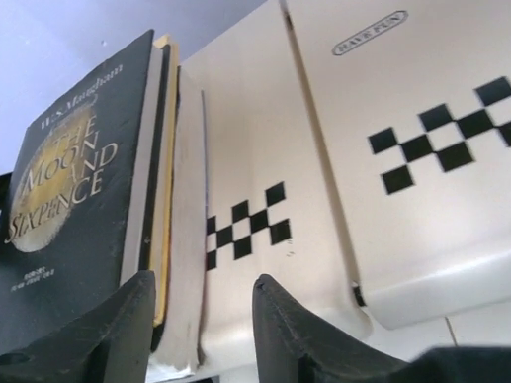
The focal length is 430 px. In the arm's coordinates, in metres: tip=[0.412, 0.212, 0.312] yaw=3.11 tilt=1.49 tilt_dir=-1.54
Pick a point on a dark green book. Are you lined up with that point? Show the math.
Dark green book: at (74, 226)
Spot straight below the gripper: (295, 336)
Gap right in the picture ≈ -0.089 m
Gap up in the picture ≈ 0.063 m
Picture right, in the arm's axes = (cos(yaw), sin(yaw)) = (cos(3.11), sin(3.11)) = (-1.000, 0.032)
Picture up, in the arm's axes = (-sin(yaw), cos(yaw)) = (-0.032, -1.000)
Move = gap right · picture right + gap up · picture up = -0.089 · (-1.000, 0.032) + 0.063 · (-0.032, -1.000) = (0.087, -0.066) m
Target = tip + move = (0.412, 0.212) + (0.087, -0.066) = (0.499, 0.146) m
Length of the move = √(0.087² + (-0.066)²) = 0.109 m
Lined up (within 0.02 m)? 0.109 ≥ 0.02, so no
